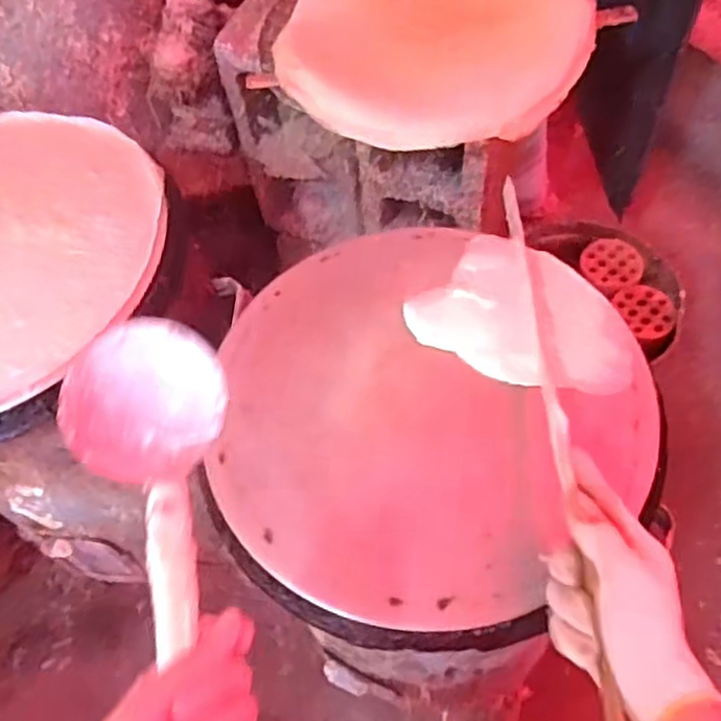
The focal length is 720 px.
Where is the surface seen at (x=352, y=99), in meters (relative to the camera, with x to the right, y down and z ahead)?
(-0.009, -0.302, 0.829)

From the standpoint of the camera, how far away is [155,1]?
1.09 m

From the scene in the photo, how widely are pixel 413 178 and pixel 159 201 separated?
1.365ft

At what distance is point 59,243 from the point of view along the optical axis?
715 millimetres

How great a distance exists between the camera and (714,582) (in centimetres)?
140.8

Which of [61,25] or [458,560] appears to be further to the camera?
[61,25]

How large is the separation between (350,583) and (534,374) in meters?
0.22

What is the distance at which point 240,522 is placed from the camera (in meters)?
0.57

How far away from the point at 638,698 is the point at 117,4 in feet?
3.50

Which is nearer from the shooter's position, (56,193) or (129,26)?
(56,193)

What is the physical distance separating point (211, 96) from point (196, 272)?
1.487 ft

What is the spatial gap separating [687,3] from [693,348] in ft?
2.67

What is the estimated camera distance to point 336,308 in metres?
0.66

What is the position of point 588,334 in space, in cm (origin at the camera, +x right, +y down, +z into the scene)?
(19.9, -2.2, 62.3)

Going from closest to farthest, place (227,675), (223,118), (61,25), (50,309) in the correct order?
(227,675) → (50,309) → (61,25) → (223,118)

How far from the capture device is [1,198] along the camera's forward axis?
2.433 feet

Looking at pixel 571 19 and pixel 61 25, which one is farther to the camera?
pixel 61 25

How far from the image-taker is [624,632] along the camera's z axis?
16.54 inches

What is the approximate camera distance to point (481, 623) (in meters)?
0.52

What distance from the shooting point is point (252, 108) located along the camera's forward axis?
3.446 ft

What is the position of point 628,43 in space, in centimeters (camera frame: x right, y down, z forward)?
(47.0, -55.6, 123.8)

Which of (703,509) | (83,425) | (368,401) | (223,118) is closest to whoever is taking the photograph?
(83,425)

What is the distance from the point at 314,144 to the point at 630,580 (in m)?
0.83
